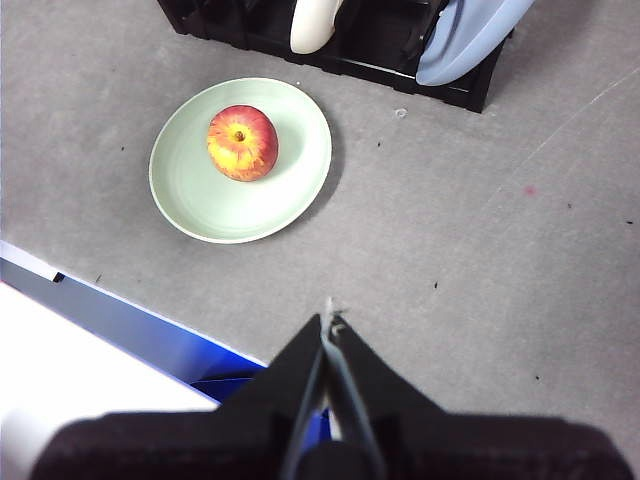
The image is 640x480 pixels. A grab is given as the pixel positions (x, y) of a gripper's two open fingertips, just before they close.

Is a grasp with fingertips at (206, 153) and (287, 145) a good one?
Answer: Yes

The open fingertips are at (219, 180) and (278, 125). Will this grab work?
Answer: Yes

